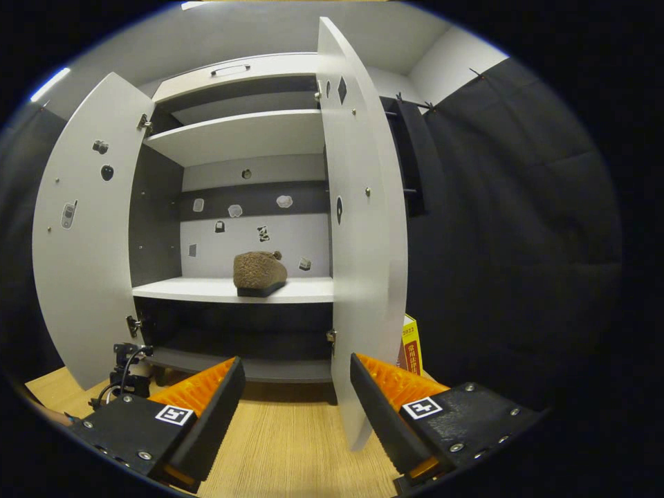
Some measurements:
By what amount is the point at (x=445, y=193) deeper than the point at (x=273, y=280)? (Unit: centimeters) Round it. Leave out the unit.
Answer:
41
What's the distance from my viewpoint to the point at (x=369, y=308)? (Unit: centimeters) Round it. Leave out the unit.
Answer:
19
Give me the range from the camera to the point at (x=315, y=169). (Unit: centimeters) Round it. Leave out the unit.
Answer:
71
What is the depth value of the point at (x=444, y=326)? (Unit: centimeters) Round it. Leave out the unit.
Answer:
79
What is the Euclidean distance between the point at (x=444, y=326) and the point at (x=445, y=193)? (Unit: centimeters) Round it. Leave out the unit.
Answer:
62
